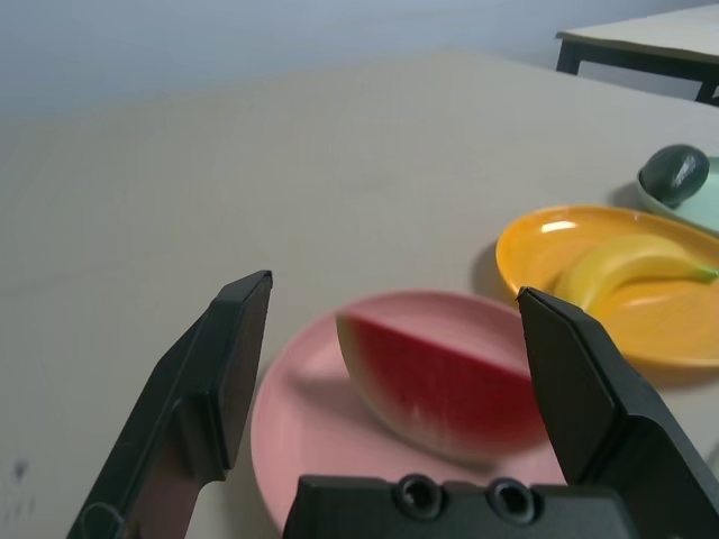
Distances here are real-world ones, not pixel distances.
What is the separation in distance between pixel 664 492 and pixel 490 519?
0.039 m

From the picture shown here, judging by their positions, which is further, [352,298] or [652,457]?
[352,298]

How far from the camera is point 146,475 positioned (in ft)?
0.215

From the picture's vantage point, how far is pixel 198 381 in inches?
3.18

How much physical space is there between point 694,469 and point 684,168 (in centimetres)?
39.6

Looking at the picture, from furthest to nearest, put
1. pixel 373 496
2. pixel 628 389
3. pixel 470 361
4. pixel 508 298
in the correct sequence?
pixel 508 298 → pixel 470 361 → pixel 628 389 → pixel 373 496

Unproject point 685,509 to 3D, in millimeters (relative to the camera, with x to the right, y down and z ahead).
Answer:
(51, 37, 69)

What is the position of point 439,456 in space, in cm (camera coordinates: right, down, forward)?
(4.0, 9.3, 22.2)

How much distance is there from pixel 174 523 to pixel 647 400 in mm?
87

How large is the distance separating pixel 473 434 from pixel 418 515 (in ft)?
0.513

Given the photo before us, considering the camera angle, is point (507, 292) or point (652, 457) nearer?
point (652, 457)

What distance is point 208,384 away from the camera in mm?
80

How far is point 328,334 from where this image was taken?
10.96 inches

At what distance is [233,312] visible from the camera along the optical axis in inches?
3.88

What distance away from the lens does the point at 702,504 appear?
6.8 cm

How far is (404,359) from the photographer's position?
202 millimetres

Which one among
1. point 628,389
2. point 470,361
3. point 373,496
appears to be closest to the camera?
point 373,496

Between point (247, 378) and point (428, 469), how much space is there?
0.151 metres

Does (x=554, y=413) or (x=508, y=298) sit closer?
(x=554, y=413)

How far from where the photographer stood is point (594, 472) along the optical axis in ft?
0.284

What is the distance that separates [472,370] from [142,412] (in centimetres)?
14.5

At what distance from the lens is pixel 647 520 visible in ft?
0.250

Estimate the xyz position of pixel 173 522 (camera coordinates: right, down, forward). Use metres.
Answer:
(-0.032, 0.043, 0.075)
